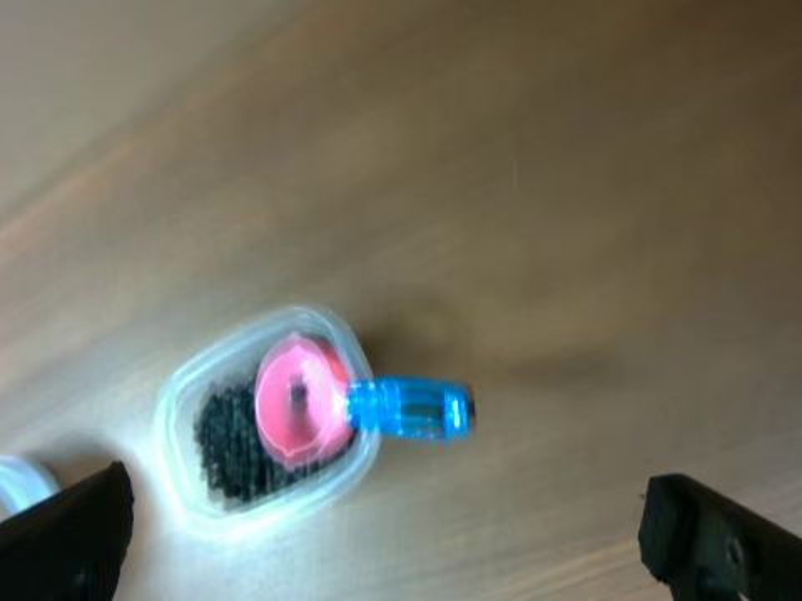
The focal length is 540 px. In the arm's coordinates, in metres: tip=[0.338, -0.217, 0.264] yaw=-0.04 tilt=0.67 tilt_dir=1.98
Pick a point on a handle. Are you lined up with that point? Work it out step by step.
Handle: at (418, 408)
Spot straight below the gripper: (535, 420)
Offset right in the picture ~ -0.058 m
Offset up in the picture ~ 0.009 m
Picture right, in the arm's axes = (cos(yaw), sin(yaw)) = (cos(-0.04), sin(-0.04)) = (0.999, -0.040)
Picture up, in the arm's axes = (-sin(yaw), cos(yaw)) = (0.040, 0.999)
Move = offset right * picture right + offset up * picture up = -0.058 * (0.999, -0.040) + 0.009 * (0.040, 0.999) = (-0.058, 0.011) m
New position = tip + move = (0.338, -0.217) + (-0.058, 0.011) = (0.280, -0.206) m
Length of the move = sqrt((-0.058)**2 + 0.011**2) = 0.059 m
Lined up (within 0.02 m)? 0.059 >= 0.02, so no
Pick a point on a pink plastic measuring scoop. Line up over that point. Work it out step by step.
Pink plastic measuring scoop: at (303, 381)
Spot straight below the gripper: (535, 420)
Offset right in the picture ~ -0.145 m
Offset up in the picture ~ 0.024 m
Picture right, in the arm's axes = (cos(yaw), sin(yaw)) = (cos(-0.04), sin(-0.04)) = (0.999, -0.040)
Picture up, in the arm's axes = (-sin(yaw), cos(yaw)) = (0.040, 0.999)
Move = offset right * picture right + offset up * picture up = -0.145 * (0.999, -0.040) + 0.024 * (0.040, 0.999) = (-0.144, 0.030) m
New position = tip + move = (0.338, -0.217) + (-0.144, 0.030) = (0.194, -0.187) m
Length of the move = sqrt((-0.144)**2 + 0.030**2) = 0.147 m
Lined up already (within 0.02 m)? 0.147 >= 0.02, so no
